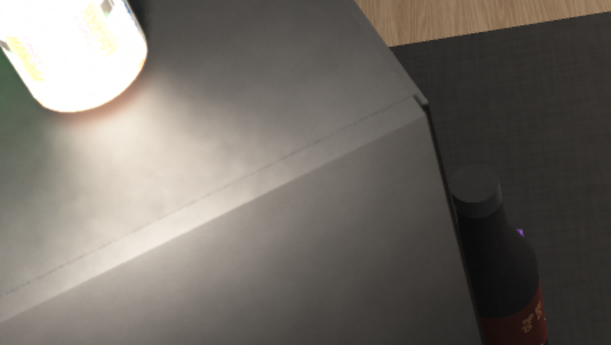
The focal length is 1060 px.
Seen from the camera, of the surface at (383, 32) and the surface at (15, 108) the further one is the surface at (383, 32).
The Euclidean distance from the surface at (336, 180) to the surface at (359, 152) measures 14 millimeters.
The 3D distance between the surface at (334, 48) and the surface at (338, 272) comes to 90 millimeters.
